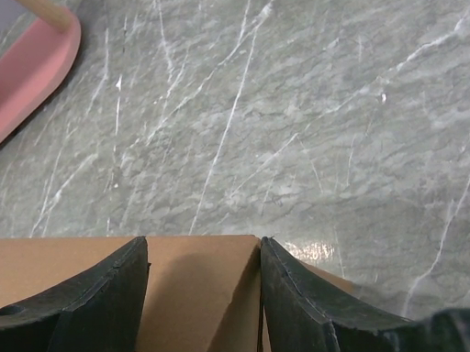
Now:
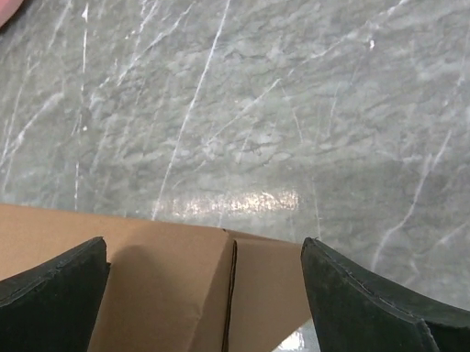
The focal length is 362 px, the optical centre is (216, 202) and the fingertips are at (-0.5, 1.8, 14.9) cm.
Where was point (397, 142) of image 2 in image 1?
[416, 188]
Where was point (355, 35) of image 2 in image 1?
[367, 90]
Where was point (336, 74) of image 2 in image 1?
[351, 127]
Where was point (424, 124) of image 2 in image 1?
[443, 170]
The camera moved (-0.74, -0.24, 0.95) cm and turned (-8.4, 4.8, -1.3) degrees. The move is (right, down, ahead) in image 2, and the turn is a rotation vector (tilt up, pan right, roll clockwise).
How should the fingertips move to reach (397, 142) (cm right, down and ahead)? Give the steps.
Match in image 1: (416, 188)
Lens distortion: small, but the parallax is too slight for a reliable depth
Depth ~ 29.1 cm
Right of the camera ~ 14.7 cm
Down from the camera ~ -4.9 cm
From the fingertips = (right, down, depth) - fingertips = (14.7, -4.9, 29.1) - (-0.5, 1.8, 14.9) = (15.2, -6.7, 14.2) cm
Would the fingertips close on that exact spot? no
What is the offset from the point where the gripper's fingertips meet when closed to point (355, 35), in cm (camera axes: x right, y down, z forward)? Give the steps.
Match in image 1: (367, 90)
Lens distortion: small
Corrected for the turn = (367, 90) rotated by (8.4, -4.8, 1.3) degrees = (343, 37)
Shift in x = 343 - 355 = -12 px
Pixels from centre = 343 - 216 = 127 px
Depth = (focal length * move right - pixels from centre * move ahead) / shift = (362 * (-0.74) - 127 * 0.95) / (-12) = (-267.88 - 120.65) / (-12) = -388.53 / (-12) = 32.4 cm
Right of the camera ~ 12.6 cm
Down from the camera ~ -15.2 cm
From the fingertips = (right, down, depth) - fingertips = (12.6, -15.2, 32.4) - (-0.5, 1.8, 14.9) = (13.1, -17.0, 17.5) cm
Would the fingertips close on that exact spot? no
